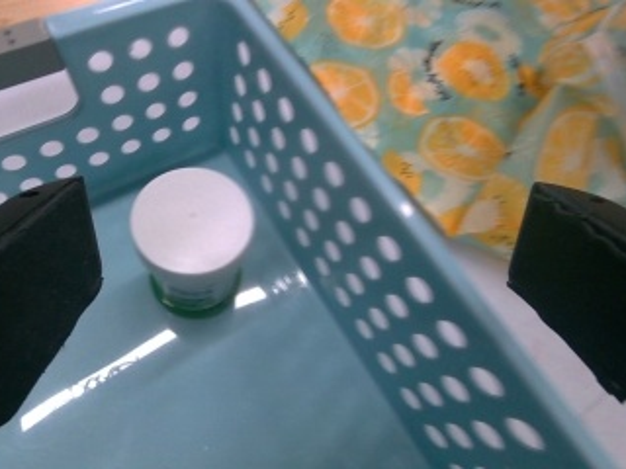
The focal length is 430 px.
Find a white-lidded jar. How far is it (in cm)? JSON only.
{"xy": [192, 235], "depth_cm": 13.7}
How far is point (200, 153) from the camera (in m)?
0.21
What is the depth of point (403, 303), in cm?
13.3
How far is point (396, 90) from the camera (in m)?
0.24
